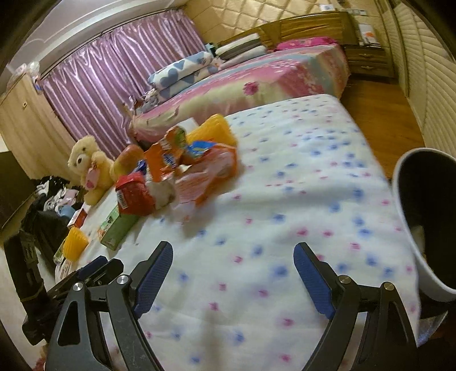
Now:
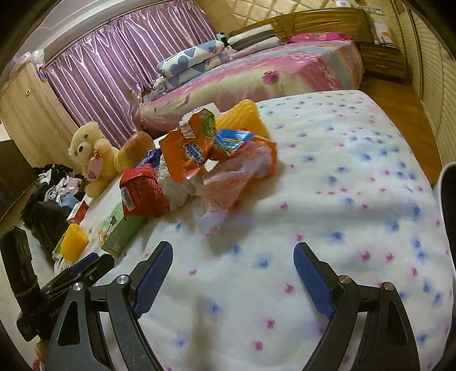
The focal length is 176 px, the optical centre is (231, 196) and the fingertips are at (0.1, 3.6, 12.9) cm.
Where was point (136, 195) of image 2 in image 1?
[129, 197]
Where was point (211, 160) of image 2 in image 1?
[183, 165]
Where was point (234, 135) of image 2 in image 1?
[203, 144]
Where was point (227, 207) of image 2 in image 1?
[194, 200]
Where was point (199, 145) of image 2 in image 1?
[173, 154]
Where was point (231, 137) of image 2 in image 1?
[200, 147]
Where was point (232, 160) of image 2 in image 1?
[199, 164]
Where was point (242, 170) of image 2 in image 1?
[205, 171]
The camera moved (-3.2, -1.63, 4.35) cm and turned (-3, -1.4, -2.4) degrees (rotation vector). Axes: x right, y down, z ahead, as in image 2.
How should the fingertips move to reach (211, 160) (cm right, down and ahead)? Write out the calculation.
Same point in image 1: (183, 165)
Lens distortion: too large to triangulate
Depth by eye: about 16.0 cm
Right of the camera = (x - centre x) * depth / focal length = (211 - 231) * 16.0 / 176 = -1.8 cm
Down from the camera = (y - centre y) * depth / focal length = (160 - 196) * 16.0 / 176 = -3.3 cm
Offset = (right, down, depth) - fingertips = (-1.8, -3.3, 16.0) - (0.1, 3.6, 12.9) = (-1.9, -6.9, 3.1) cm
Is that point where the fingertips would close? no
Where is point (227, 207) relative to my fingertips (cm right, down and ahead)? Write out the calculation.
Same point in image 1: (194, 200)
Lens distortion: small
Without the rotation = (194, 200) rotated by (3, 1.4, 2.4) degrees = (199, 189)
Shift in x = 199 - 227 = -28 px
Pixels from centre = 199 - 231 = -32 px
Depth = (focal length * move right - pixels from centre * move ahead) / shift = (176 * (-3.2) - (-32) * 4.35) / (-28) = (-563.2 - (-139.2)) / (-28) = -424 / (-28) = 15.1 cm
Right of the camera = (x - centre x) * depth / focal length = (227 - 231) * 15.1 / 176 = -0.3 cm
Down from the camera = (y - centre y) * depth / focal length = (207 - 196) * 15.1 / 176 = 0.9 cm
Offset = (right, down, depth) - fingertips = (-0.3, 0.9, 15.1) - (0.1, 3.6, 12.9) = (-0.4, -2.7, 2.2) cm
Is that point where the fingertips would close? no
